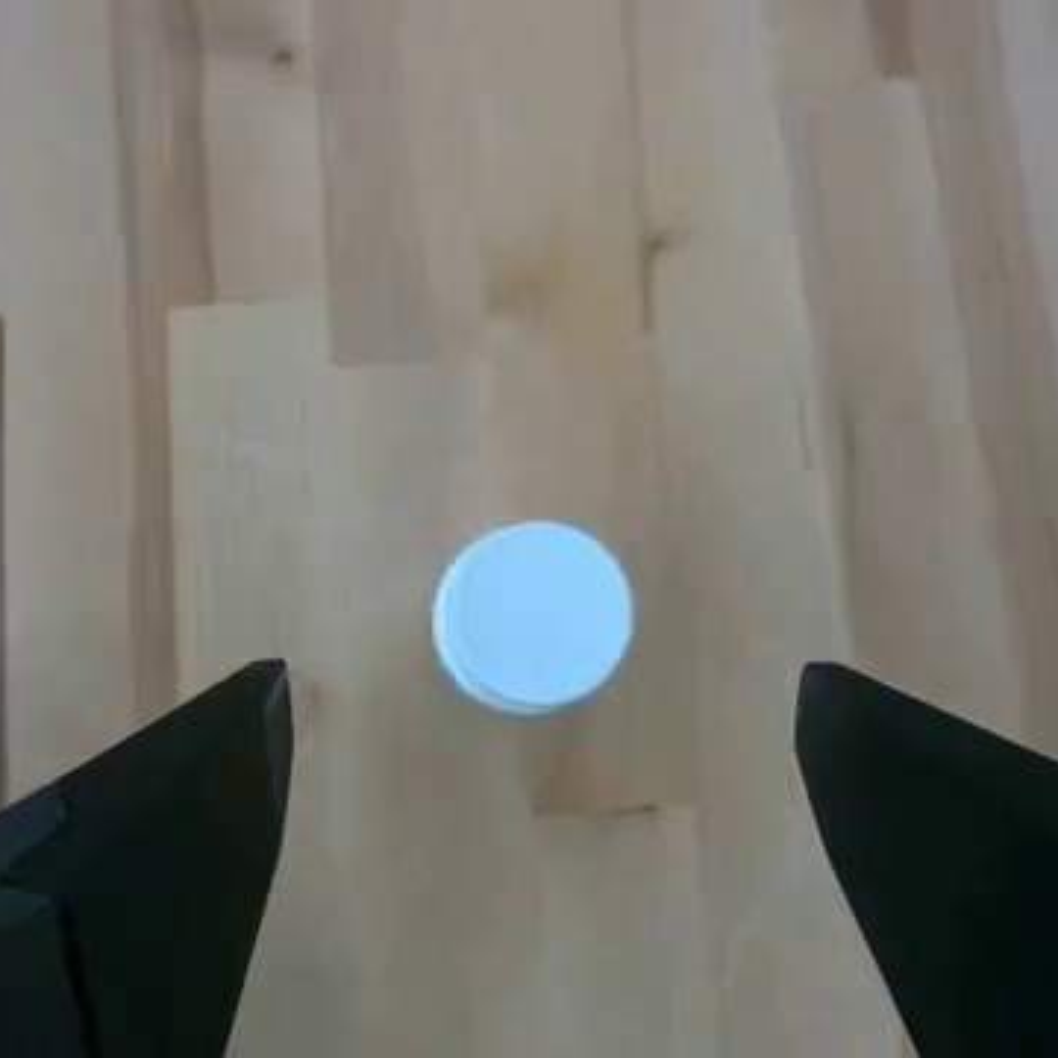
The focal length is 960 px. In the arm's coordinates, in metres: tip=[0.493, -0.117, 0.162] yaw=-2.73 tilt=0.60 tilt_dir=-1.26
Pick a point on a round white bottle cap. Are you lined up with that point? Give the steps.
Round white bottle cap: at (530, 618)
Where the gripper would land, going straight down: (471, 745)
Gap right in the picture ≈ 0.007 m
Gap up in the picture ≈ 0.021 m
Picture right, in the arm's axes = (cos(yaw), sin(yaw)) = (cos(-2.73), sin(-2.73)) = (-0.916, -0.400)
Picture up, in the arm's axes = (-sin(yaw), cos(yaw)) = (0.400, -0.916)
Move = gap right × picture right + gap up × picture up = 0.007 × (-0.916, -0.400) + 0.021 × (0.400, -0.916) = (0.002, -0.022) m
Goal = tip + move = (0.493, -0.117) + (0.002, -0.022) = (0.495, -0.139) m
Distance to move = √(0.002² + (-0.022)²) = 0.022 m
Lined up (within 0.02 m)? 0.022 ≥ 0.02, so no
